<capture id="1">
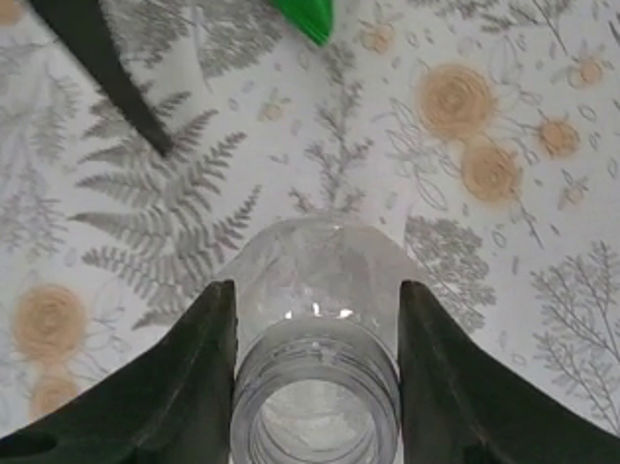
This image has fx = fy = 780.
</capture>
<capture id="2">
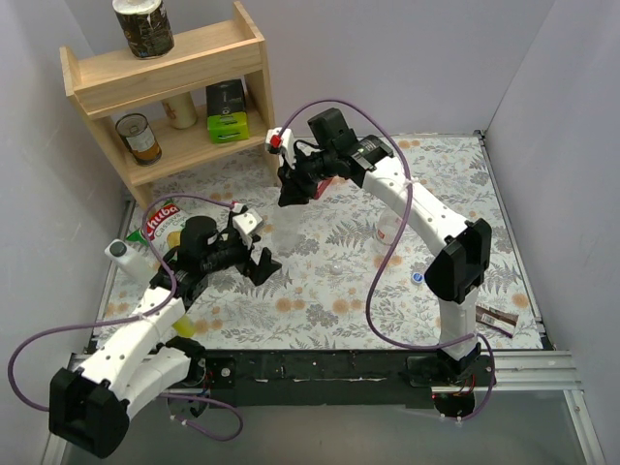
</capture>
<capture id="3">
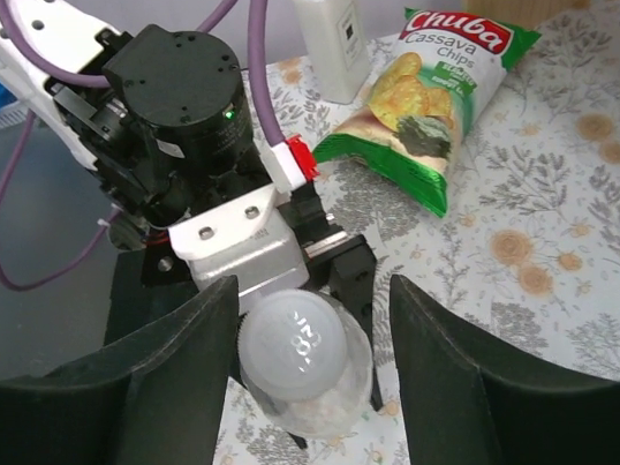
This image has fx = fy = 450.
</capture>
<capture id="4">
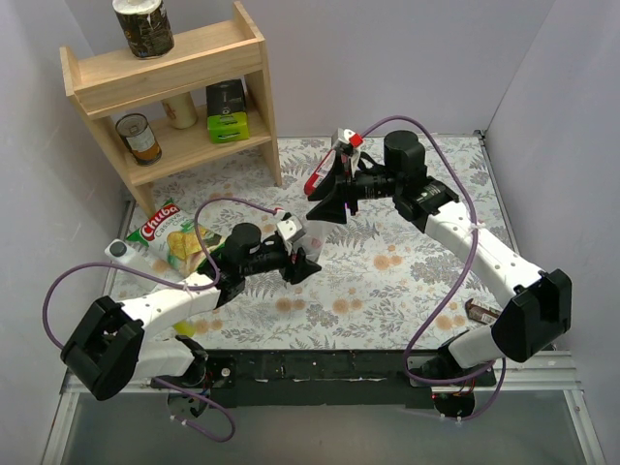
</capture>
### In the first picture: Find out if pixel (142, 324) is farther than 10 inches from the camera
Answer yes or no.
Yes

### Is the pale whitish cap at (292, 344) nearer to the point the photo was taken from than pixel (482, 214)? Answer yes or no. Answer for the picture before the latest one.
Yes

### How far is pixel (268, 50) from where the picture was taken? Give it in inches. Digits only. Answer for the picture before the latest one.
29.3

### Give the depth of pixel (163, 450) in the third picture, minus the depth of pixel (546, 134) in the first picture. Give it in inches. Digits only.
-12.1

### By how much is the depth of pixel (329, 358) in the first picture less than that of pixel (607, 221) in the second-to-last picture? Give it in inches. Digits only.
12.2

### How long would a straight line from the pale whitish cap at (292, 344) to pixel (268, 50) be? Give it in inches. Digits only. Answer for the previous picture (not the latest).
27.6

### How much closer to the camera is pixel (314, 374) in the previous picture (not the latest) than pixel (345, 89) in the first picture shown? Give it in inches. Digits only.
10.7

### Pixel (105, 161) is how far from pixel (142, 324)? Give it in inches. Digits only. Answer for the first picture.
3.5

